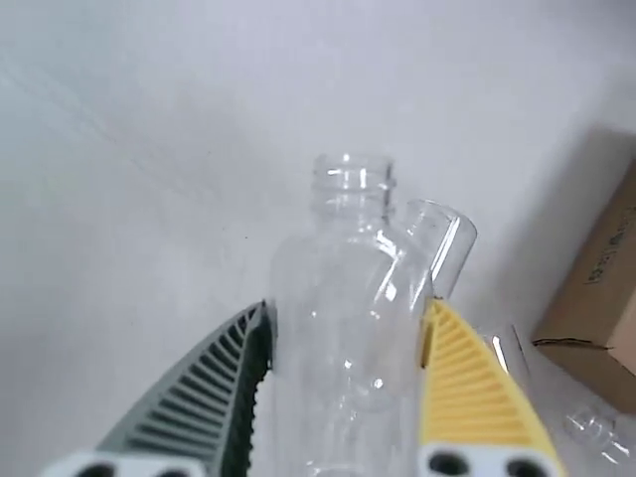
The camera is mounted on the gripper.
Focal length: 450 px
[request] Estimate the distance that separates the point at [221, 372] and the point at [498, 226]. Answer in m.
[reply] 0.190 metres
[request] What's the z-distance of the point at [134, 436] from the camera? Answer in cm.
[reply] 8.1 centimetres
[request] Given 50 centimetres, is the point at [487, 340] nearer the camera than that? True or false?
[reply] true
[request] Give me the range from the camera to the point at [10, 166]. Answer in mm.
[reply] 216 millimetres
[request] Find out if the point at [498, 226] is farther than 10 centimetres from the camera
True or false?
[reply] true
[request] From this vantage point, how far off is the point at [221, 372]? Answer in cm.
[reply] 10.1 centimetres
